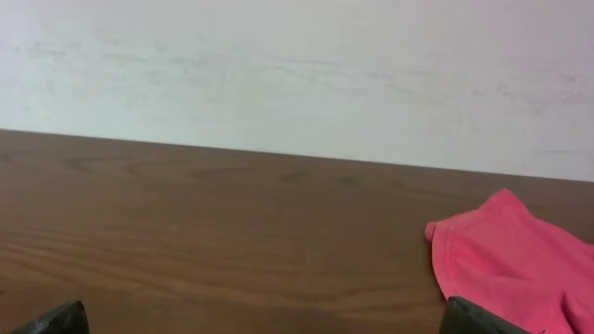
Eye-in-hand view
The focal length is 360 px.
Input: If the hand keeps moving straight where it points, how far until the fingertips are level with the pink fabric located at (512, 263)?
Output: The pink fabric located at (512, 263): 0.226m.
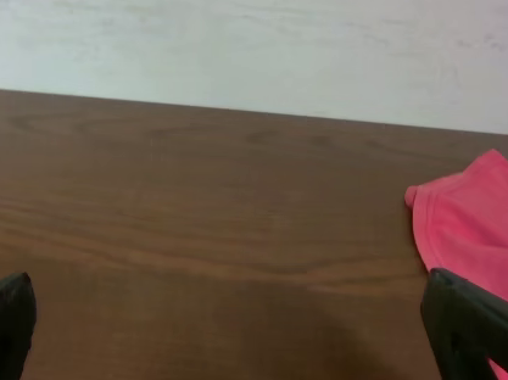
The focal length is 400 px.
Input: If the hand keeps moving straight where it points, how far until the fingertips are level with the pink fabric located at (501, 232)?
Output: The pink fabric located at (501, 232): 0.225m.
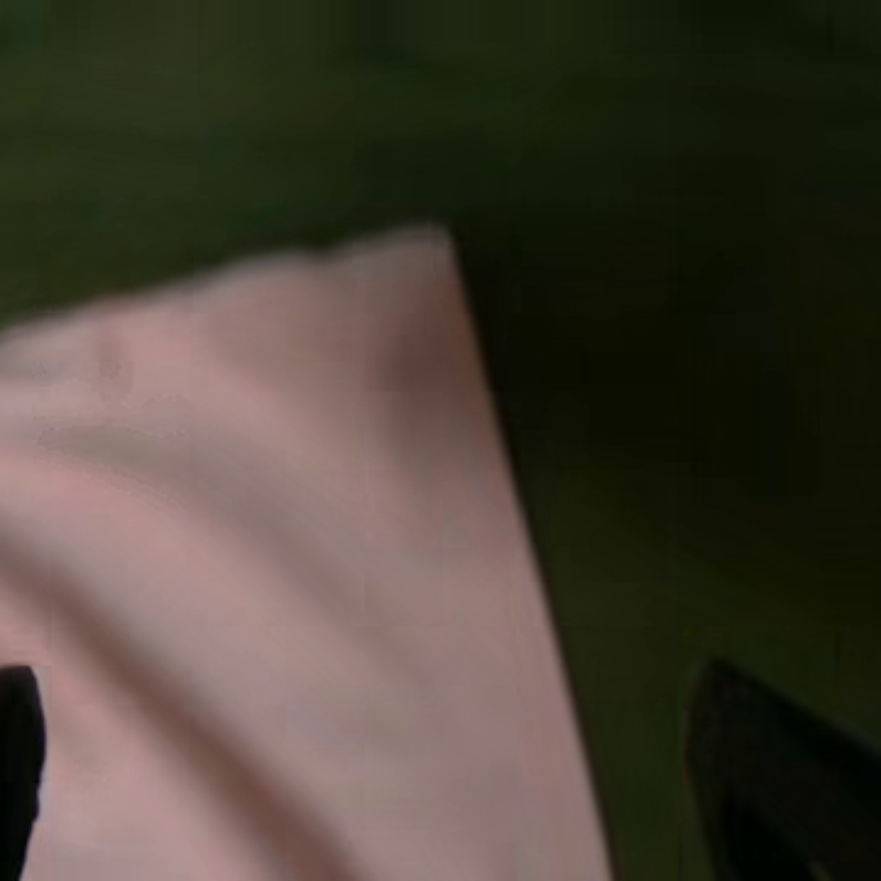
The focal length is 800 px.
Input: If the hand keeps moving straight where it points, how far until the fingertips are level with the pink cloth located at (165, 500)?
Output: The pink cloth located at (165, 500): 0.105m.
